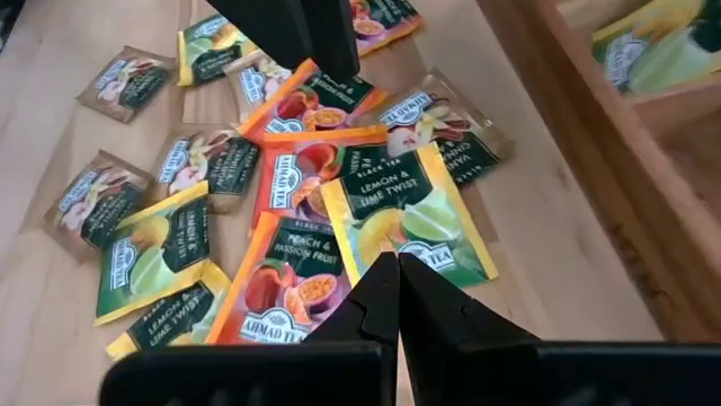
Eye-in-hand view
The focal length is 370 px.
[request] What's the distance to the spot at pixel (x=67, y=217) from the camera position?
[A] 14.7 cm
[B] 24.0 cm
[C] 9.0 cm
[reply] B
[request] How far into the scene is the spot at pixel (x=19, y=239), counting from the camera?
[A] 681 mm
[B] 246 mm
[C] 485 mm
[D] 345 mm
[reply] B
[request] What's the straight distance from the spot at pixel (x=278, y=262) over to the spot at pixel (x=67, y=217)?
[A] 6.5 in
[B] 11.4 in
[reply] A
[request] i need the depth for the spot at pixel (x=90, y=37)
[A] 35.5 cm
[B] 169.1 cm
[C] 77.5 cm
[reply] A
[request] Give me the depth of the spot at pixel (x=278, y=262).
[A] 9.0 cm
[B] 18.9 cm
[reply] B
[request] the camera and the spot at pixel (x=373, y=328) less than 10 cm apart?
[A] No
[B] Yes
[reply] B
